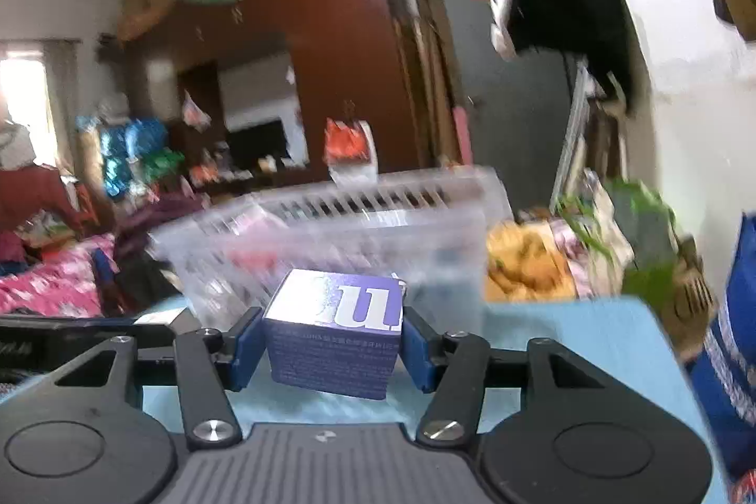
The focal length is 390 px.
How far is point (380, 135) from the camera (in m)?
2.513
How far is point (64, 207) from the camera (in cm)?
279.1
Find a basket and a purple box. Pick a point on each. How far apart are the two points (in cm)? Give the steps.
Basket: at (418, 226), depth ≈ 21.3 cm
Purple box: at (331, 326), depth ≈ 12.0 cm
Difference across the image ≈ 5.7 cm
Depth difference = 21.3 − 12.0 = 9.3 cm
Distance = √(difference across the image² + depth difference²) = √(5.7² + 9.3²) = 10.9 cm
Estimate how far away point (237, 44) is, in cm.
277.6
